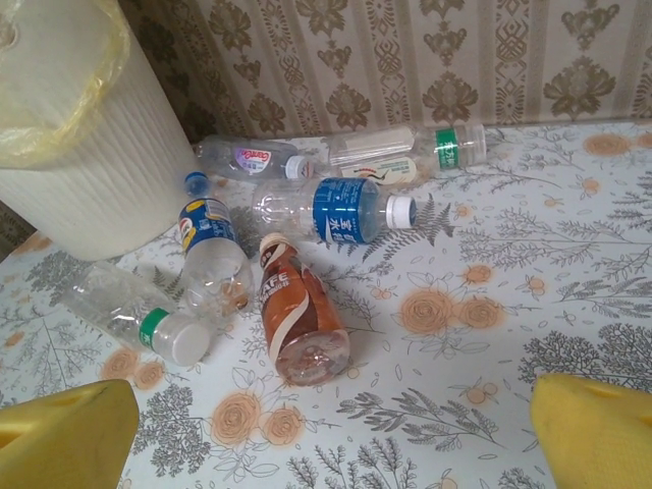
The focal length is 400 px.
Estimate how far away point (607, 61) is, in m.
0.416
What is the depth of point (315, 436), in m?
0.280
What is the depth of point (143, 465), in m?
0.301
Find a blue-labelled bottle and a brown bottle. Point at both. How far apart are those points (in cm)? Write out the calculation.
Blue-labelled bottle: pixel (329, 209), depth ≈ 36.4 cm
Brown bottle: pixel (307, 335), depth ≈ 26.7 cm
Difference in the image plane ≈ 9.4 cm
Depth difference = 36.4 − 26.7 = 9.7 cm
Distance = √(difference in the image plane² + depth difference²) = √(9.4² + 9.7²) = 13.5 cm
